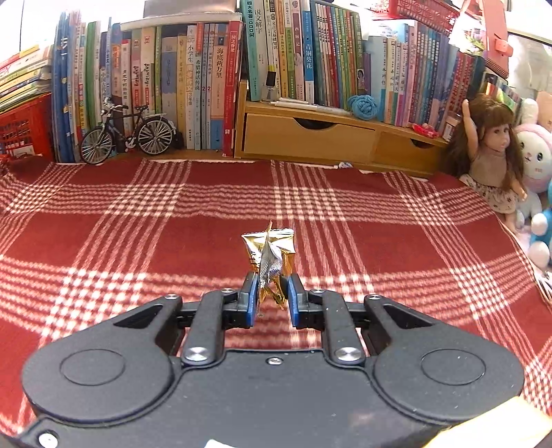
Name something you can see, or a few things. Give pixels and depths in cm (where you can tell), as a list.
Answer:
- model bicycle (128, 133): 39.0 cm
- doll (493, 152)
- red plaid cloth (138, 248): 22.6 cm
- small white scrap (345, 165): 43.5 cm
- red crate (24, 131)

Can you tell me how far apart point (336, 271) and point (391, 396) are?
20.1cm

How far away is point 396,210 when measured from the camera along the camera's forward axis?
0.347 m

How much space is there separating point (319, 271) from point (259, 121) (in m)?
0.276

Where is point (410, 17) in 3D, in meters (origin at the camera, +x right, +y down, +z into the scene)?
(0.280, -0.412, 0.352)

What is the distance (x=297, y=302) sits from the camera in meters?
0.108

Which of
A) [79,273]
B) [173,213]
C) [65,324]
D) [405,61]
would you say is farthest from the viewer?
[405,61]

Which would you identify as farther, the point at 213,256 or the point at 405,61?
the point at 405,61

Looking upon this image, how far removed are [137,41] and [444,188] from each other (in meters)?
0.598

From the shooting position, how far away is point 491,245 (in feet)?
0.988

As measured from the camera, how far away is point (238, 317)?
98 millimetres

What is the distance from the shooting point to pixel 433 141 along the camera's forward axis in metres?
0.451

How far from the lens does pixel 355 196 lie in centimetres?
35.9

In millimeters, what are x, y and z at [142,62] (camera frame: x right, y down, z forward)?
(-226, -264, 339)

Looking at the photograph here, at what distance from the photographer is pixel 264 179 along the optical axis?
366 mm

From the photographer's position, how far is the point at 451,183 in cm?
40.1

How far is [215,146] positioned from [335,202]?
24.6 centimetres

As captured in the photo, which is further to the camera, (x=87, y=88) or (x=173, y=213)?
(x=87, y=88)
